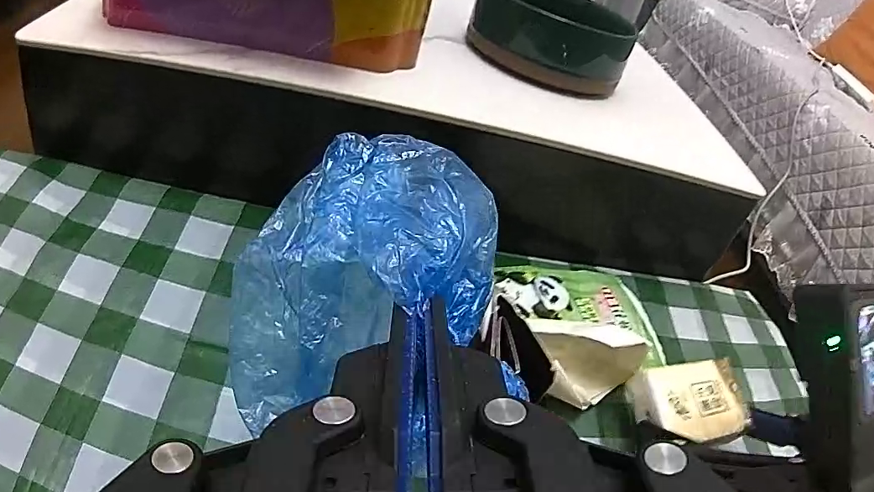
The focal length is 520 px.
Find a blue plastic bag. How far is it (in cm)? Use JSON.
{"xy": [389, 221], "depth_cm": 13.6}
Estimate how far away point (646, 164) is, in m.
0.333
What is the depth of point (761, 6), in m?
1.498
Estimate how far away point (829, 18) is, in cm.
136.9
